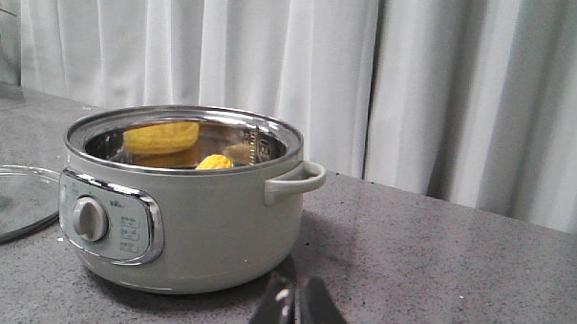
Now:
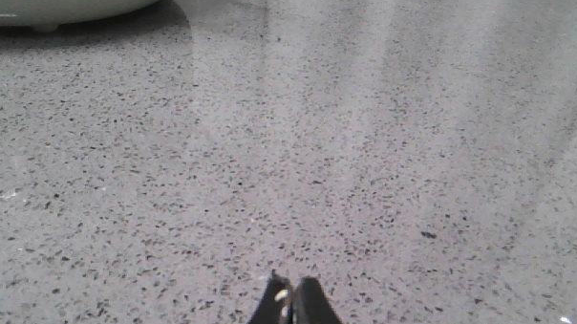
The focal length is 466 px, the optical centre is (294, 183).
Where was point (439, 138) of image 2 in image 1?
out of view
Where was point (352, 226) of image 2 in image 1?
out of view
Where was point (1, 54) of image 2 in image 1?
[170, 317]
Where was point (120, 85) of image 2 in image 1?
out of view
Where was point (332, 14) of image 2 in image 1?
[408, 273]
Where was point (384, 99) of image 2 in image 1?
out of view
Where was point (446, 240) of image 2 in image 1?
out of view
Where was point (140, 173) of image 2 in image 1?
out of view
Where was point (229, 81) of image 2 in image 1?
out of view
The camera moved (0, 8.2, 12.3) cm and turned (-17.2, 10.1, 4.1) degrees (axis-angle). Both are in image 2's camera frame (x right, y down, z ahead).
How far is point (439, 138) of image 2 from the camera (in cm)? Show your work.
Same point in image 1: out of view, so can't triangulate
Depth: about 26.2 cm
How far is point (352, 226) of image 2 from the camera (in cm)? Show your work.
Same point in image 1: out of view, so can't triangulate
Depth: about 19.5 cm
